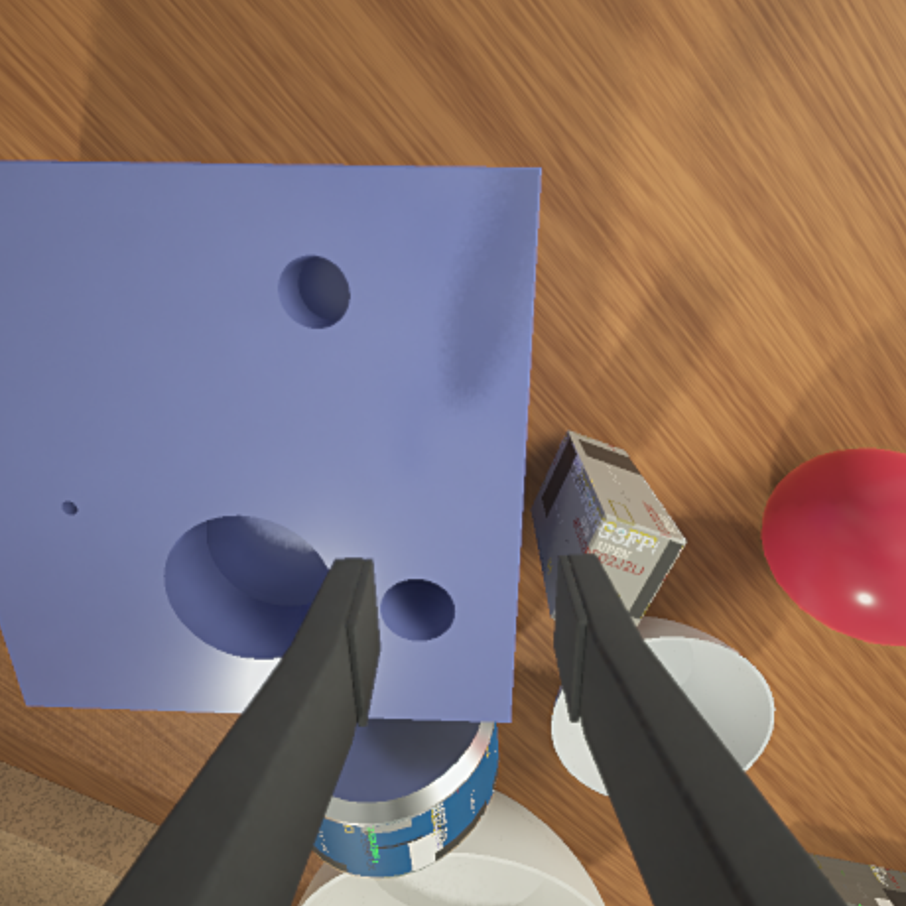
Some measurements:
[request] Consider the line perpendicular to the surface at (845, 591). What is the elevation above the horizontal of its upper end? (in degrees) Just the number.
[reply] 43
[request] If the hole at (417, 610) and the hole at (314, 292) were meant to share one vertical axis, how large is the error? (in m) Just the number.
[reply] 0.098
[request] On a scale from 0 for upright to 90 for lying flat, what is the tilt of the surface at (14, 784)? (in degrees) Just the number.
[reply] 0
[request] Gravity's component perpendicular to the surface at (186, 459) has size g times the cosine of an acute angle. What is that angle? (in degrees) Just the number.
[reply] 0
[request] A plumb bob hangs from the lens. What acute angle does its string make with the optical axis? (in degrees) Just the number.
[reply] 23
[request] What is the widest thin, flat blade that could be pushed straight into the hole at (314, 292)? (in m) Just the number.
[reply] 0.018
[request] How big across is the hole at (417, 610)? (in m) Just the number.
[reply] 0.023
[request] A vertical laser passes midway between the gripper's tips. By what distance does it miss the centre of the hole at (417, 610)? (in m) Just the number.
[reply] 0.039
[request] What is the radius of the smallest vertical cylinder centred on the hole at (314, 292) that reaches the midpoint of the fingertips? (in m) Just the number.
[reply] 0.071
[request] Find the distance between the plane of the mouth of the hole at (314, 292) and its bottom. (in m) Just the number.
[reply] 0.015
